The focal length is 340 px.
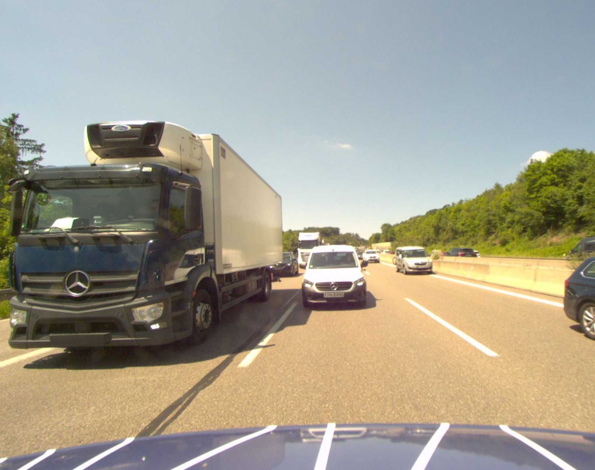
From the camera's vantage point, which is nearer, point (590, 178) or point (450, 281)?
point (450, 281)

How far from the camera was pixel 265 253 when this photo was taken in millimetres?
10838

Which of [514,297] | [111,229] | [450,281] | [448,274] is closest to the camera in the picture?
[111,229]

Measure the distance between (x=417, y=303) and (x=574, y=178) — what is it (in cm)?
5543

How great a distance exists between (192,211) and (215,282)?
1874 millimetres

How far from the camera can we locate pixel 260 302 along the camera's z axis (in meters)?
10.8

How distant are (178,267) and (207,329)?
140cm

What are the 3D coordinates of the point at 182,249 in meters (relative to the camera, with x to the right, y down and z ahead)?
(-1.81, 0.24, 5.59)

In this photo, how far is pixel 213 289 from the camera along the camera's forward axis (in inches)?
255

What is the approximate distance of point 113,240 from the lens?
16.0 ft

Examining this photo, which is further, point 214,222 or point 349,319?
point 349,319

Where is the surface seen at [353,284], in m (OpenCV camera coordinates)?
(1.61, 1.43, 9.34)

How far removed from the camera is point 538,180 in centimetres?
5893

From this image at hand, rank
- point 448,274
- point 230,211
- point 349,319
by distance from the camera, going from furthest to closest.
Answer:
1. point 448,274
2. point 349,319
3. point 230,211

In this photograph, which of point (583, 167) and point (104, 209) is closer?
point (104, 209)

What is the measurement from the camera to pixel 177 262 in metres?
5.44

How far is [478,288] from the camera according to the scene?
12846mm

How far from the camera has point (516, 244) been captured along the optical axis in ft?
196

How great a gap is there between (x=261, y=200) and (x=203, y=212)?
3.91 m

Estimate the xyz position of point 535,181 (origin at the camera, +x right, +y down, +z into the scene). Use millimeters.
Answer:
(45279, -10217, 60219)

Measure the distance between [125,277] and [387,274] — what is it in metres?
20.0

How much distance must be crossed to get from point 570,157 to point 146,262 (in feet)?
218

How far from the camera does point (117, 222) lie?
20.6 feet
